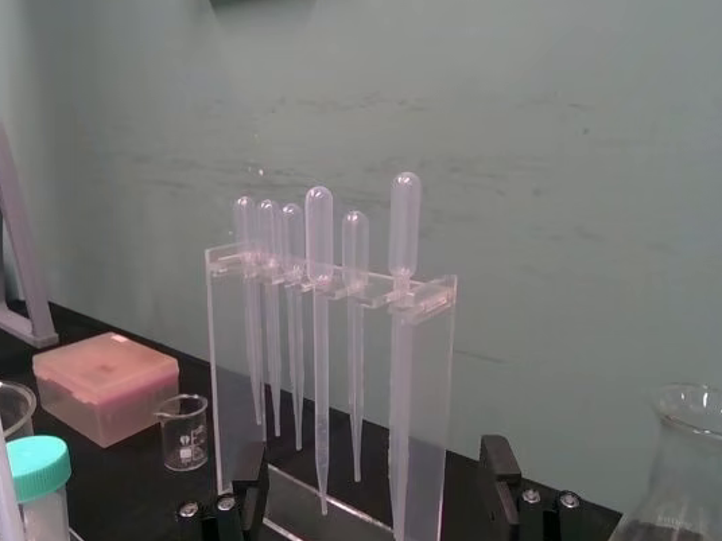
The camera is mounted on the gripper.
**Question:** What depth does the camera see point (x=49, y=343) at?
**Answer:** 63.4cm

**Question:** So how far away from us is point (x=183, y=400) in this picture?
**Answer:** 42.8cm

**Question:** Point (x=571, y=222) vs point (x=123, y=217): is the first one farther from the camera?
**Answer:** no

